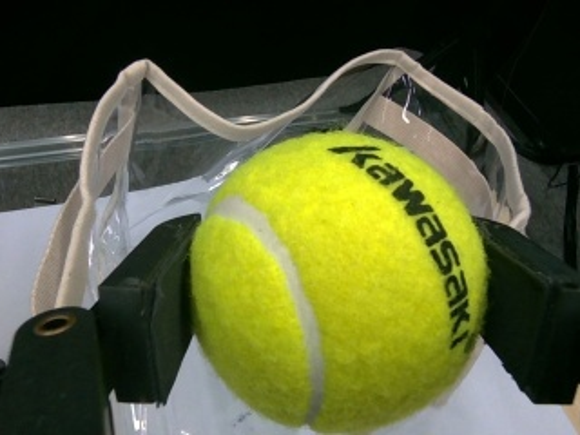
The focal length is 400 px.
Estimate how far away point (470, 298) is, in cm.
6.0
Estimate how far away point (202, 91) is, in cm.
133.5
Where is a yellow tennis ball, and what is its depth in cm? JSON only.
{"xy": [339, 280], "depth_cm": 5.2}
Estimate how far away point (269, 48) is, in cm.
128.9
